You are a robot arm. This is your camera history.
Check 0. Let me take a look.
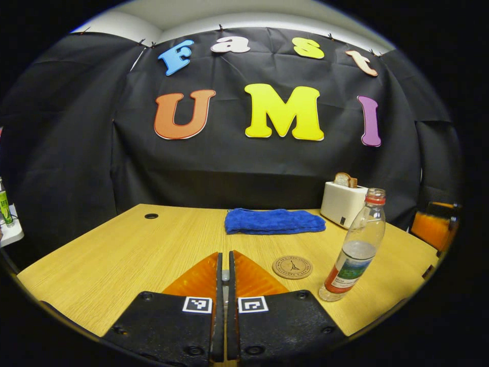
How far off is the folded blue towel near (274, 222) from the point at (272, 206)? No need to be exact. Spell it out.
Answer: Twenty centimetres.
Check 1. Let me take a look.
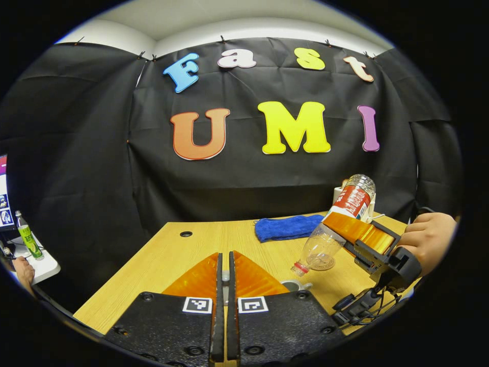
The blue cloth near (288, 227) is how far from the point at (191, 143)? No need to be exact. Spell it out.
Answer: Sixty-one centimetres.
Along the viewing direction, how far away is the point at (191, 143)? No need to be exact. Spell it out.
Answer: Seventy-five centimetres.
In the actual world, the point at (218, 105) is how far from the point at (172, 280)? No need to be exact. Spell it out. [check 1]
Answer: Eighty-six centimetres.
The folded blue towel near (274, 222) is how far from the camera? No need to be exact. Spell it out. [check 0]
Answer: Forty-eight centimetres.
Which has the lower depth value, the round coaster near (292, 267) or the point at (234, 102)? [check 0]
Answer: The round coaster near (292, 267).
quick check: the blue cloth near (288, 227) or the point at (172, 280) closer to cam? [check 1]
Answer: The point at (172, 280).
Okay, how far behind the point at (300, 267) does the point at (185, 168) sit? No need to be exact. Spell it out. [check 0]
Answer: Thirty-five centimetres.
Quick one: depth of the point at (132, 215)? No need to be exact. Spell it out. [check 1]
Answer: Seventy-one centimetres.
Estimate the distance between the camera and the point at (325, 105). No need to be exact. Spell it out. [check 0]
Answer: Sixty-one centimetres.
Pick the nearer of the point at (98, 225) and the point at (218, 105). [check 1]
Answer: The point at (98, 225).
